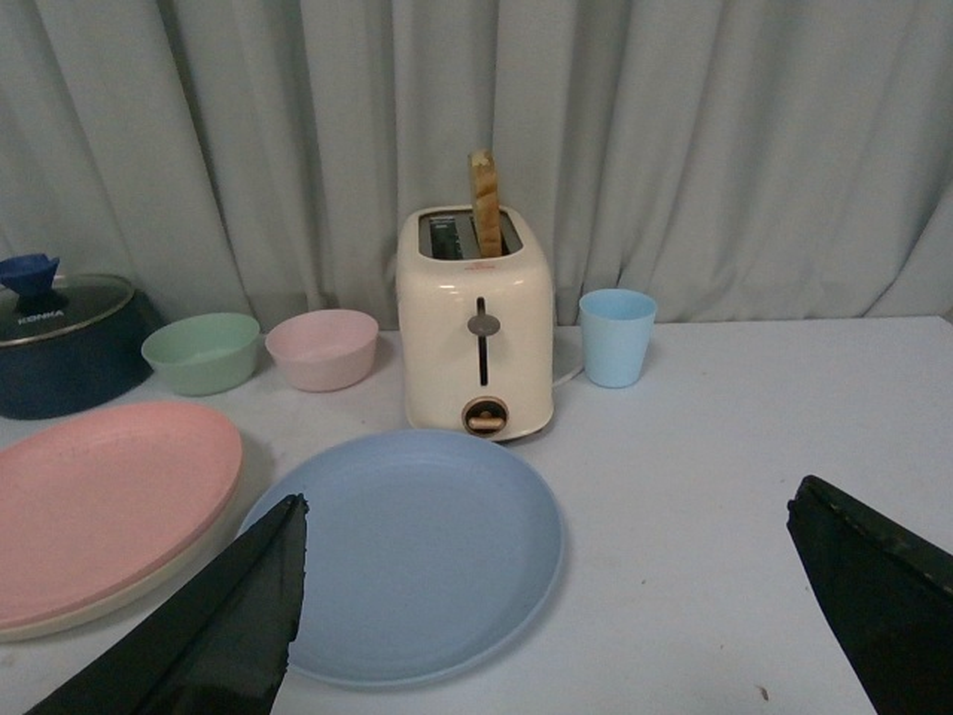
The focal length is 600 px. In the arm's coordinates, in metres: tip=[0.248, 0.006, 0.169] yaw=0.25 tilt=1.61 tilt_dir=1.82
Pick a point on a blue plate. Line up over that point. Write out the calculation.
Blue plate: at (411, 547)
Where the gripper would land: below the picture
Offset right in the picture ≈ -0.065 m
Offset up in the picture ≈ 0.240 m
Picture right, in the arm's axes = (cos(yaw), sin(yaw)) = (cos(0.25), sin(0.25)) = (0.969, 0.247)
Picture up, in the arm's axes = (-sin(yaw), cos(yaw)) = (-0.247, 0.969)
Move = offset right × picture right + offset up × picture up = -0.065 × (0.969, 0.247) + 0.240 × (-0.247, 0.969) = (-0.122, 0.217) m
Goal = tip + move = (0.248, 0.006) + (-0.122, 0.217) = (0.126, 0.223) m
Length of the move = √((-0.122)² + 0.217²) = 0.249 m
Lined up to begin with (within 0.02 m)? 0.249 ≥ 0.02, so no
